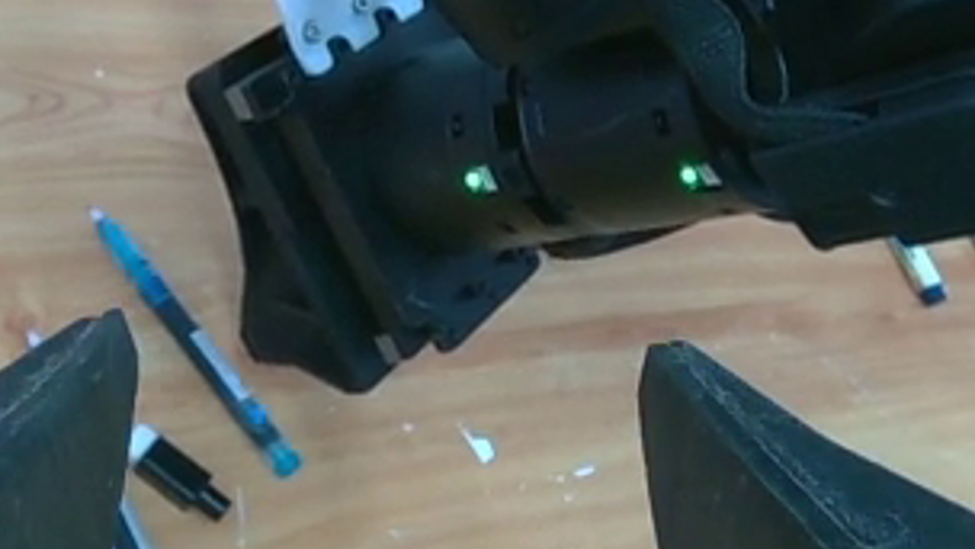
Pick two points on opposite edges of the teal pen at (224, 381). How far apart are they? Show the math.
Actual span ≈ 12.0 cm
Edges: (95, 210), (294, 474)
Apparent span = √((294 - 95)² + (474 - 210)²) = 331 px
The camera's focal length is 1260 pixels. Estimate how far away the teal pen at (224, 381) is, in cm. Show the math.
Depth = focal length · actual span / apparent span = 1260 · 12.0 / 331 = 45.7 cm
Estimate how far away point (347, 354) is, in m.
0.348
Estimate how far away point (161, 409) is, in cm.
43.4
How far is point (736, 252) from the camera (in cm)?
54.7
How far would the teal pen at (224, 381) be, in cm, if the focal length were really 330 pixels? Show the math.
Depth = focal length · actual span / apparent span = 330 · 12.0 / 331 = 12.0 cm
